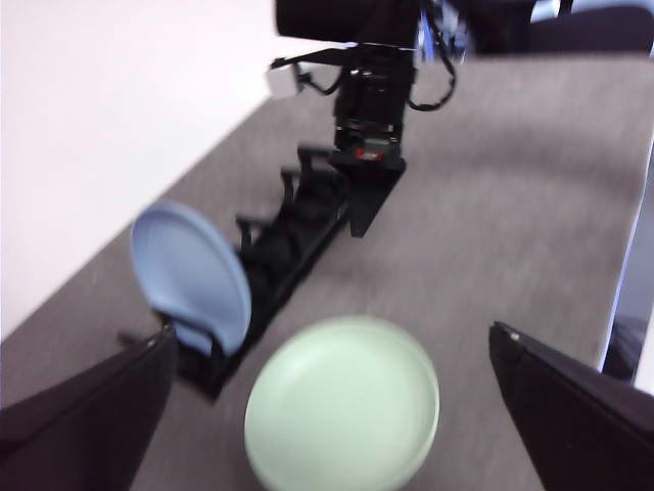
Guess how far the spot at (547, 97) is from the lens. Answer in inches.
30.9

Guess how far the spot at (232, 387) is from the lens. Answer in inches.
21.5

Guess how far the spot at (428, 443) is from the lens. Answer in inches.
16.6

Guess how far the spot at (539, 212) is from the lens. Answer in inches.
23.9

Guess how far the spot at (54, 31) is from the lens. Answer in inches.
27.8

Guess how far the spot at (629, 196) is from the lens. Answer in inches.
23.1

